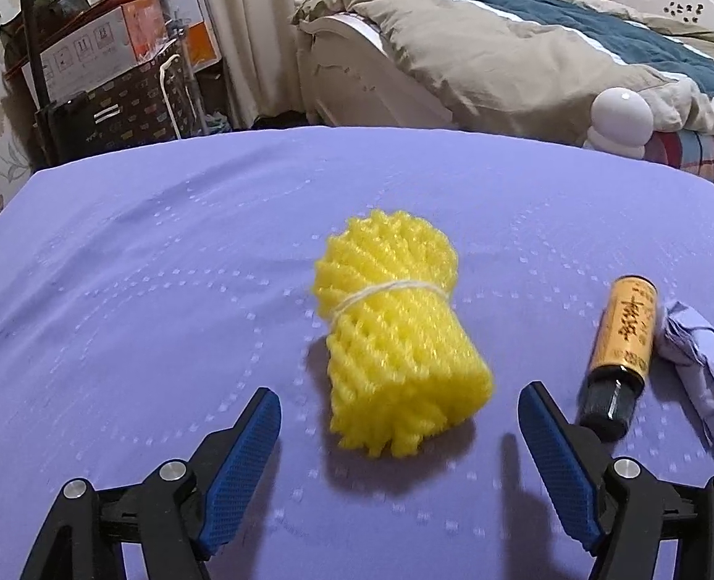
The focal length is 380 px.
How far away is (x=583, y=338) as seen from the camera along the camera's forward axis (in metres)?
0.138

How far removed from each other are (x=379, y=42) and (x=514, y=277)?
2.022 feet

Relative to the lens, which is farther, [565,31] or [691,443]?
[565,31]

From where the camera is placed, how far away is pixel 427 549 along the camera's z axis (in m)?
0.095

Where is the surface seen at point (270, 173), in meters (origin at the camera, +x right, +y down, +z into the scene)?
(-0.060, -0.079, 0.246)

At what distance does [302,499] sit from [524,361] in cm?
9.6

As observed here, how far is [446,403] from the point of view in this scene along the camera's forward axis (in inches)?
4.05

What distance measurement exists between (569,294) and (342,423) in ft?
0.388

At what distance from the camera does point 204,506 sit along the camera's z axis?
0.066 m

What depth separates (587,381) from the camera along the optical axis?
0.408 feet

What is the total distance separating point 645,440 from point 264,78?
190.1 centimetres

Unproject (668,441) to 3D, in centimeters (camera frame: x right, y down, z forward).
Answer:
(11.7, 5.9, 9.9)

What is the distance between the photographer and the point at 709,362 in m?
0.098

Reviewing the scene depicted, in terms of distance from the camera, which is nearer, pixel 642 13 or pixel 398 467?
pixel 398 467

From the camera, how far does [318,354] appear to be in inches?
5.83

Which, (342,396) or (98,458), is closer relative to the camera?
(342,396)

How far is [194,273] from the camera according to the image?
0.187m

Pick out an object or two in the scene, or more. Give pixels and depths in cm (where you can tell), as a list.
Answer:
- yellow foam net roll (400, 332)
- purple table cover (116, 313): 17.4 cm
- cart (115, 115): 74.3 cm
